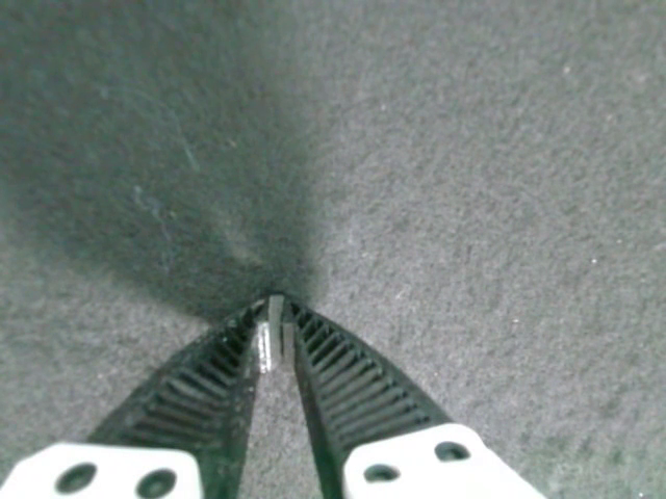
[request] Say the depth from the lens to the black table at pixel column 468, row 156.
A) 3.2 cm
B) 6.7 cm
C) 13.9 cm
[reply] C)
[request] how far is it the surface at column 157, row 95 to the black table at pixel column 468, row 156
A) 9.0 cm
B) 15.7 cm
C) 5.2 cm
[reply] A)
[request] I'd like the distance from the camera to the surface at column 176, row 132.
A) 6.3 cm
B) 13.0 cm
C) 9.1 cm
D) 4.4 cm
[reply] B)
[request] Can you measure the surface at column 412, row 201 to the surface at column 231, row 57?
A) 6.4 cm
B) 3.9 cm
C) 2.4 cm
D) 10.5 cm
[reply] A)
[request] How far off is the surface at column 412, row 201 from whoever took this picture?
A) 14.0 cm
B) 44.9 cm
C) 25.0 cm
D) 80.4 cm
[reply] A)
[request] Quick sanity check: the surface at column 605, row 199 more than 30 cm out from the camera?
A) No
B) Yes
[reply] A)
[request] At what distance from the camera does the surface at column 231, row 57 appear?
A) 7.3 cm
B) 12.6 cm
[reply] B)
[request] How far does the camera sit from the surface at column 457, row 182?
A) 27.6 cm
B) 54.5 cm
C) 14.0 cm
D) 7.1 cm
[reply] C)
